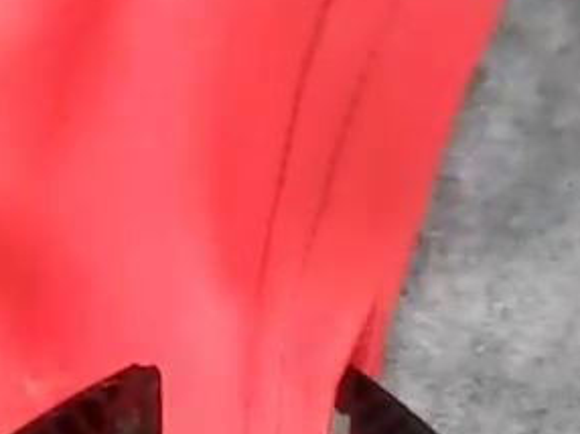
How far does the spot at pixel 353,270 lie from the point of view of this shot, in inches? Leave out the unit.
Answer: 4.9
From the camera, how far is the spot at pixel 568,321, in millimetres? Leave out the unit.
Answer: 143
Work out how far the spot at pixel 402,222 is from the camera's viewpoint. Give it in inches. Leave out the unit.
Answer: 4.8
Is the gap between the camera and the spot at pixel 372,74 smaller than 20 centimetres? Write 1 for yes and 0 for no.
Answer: 1
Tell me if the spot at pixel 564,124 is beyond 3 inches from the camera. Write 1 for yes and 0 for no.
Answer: 1
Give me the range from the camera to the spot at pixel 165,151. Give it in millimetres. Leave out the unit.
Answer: 113
